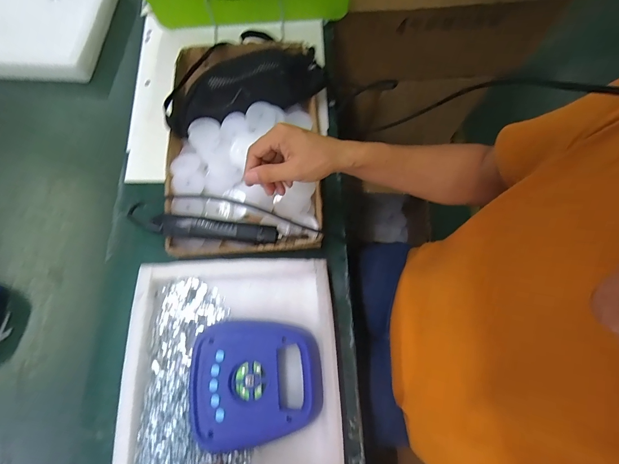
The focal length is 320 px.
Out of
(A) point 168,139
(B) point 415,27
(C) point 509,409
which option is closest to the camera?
(C) point 509,409

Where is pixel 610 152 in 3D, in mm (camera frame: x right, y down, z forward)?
(258, -68, 272)

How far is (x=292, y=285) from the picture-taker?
0.489 metres

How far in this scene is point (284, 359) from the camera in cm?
46.6

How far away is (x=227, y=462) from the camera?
426 millimetres

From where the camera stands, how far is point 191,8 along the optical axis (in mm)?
628

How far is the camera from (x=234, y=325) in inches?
18.17

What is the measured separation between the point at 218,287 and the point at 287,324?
0.401 feet

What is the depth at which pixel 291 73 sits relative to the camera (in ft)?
1.858

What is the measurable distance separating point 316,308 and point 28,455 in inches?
17.79

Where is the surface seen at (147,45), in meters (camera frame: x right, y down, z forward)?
(-0.333, -0.384, 0.652)

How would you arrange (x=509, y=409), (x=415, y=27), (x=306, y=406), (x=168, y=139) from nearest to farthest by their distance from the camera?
(x=509, y=409), (x=306, y=406), (x=168, y=139), (x=415, y=27)

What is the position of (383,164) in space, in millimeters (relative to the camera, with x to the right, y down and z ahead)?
(106, -97, 456)

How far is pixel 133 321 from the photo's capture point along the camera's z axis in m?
0.462

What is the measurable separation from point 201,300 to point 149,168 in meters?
0.260

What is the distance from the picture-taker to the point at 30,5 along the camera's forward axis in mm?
659

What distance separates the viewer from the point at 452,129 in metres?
1.351

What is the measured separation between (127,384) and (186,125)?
0.422 meters

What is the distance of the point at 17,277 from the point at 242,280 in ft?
1.260

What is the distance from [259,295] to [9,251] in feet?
1.470

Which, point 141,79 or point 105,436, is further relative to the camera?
point 141,79

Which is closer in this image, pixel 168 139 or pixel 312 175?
pixel 312 175

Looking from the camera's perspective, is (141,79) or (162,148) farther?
(141,79)
